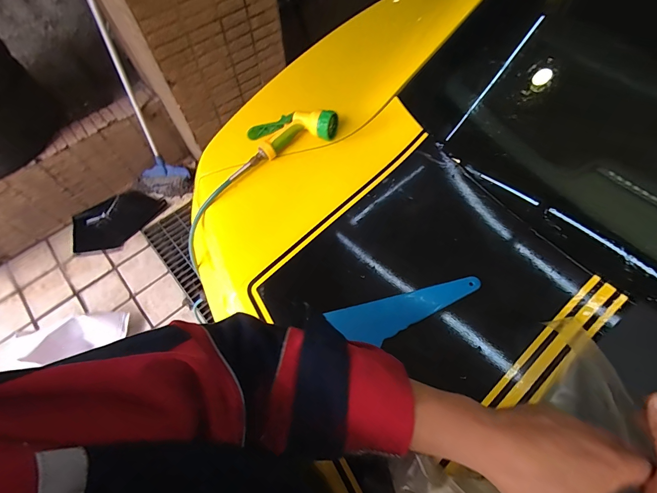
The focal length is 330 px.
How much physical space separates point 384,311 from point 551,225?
1.061 ft

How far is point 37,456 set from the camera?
16.1 centimetres

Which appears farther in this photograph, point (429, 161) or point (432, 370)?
point (429, 161)

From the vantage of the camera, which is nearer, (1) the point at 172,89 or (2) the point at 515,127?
(2) the point at 515,127

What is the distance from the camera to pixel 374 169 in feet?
2.176

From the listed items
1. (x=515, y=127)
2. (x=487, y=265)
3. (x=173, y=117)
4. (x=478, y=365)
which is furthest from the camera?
(x=173, y=117)

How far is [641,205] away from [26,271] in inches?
105.54

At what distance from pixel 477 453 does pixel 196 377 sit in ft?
0.762

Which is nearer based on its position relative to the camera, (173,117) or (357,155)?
(357,155)

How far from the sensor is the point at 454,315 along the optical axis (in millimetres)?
526

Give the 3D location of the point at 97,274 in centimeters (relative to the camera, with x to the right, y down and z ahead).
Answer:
(-131.6, 15.8, 188.7)

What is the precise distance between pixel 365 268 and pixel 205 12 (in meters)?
1.344

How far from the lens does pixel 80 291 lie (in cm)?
186.5

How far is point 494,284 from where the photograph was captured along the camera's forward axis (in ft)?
1.745

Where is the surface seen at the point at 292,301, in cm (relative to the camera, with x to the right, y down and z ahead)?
(-6.2, 9.6, 56.9)

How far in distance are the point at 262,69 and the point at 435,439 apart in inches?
71.07

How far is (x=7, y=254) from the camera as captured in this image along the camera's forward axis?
209.8 cm

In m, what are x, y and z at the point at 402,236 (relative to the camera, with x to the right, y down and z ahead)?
(0.131, -0.017, 0.578)

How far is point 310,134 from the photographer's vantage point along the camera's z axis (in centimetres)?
69.9

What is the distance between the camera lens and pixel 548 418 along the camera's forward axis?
287mm

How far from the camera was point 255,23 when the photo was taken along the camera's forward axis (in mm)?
1488

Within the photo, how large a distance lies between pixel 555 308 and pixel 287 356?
439 mm

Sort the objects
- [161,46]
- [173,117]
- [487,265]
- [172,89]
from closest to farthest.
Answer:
[487,265]
[161,46]
[172,89]
[173,117]
